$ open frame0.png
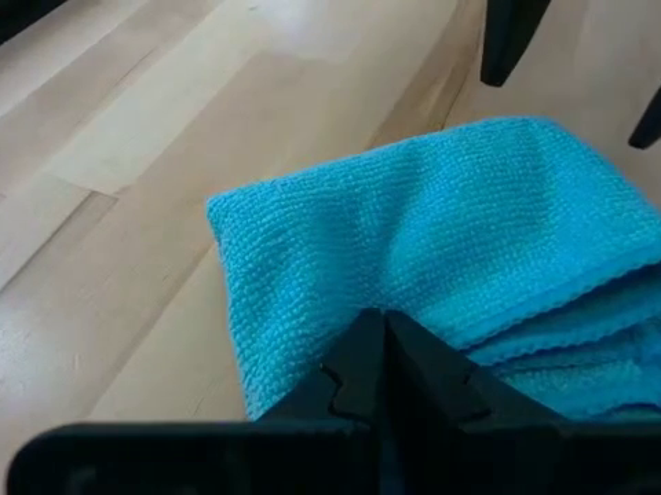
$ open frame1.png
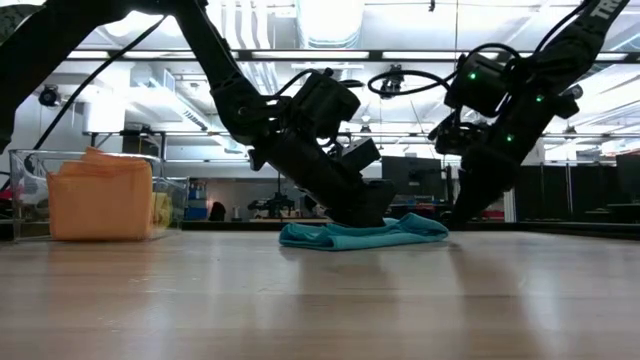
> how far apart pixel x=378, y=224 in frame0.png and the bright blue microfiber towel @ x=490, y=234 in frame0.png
approximately 2.7 cm
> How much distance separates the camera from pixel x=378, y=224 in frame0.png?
approximately 11.3 cm
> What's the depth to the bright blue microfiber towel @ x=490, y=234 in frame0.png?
approximately 10.6 cm
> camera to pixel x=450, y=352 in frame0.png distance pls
approximately 7.9 cm
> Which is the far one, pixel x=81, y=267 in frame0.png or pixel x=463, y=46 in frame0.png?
pixel x=463, y=46 in frame0.png
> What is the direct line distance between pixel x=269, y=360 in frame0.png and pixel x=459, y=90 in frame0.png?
approximately 12.8 cm
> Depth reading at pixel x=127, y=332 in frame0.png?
approximately 12.9 cm
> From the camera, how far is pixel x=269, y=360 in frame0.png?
approximately 9.6 cm
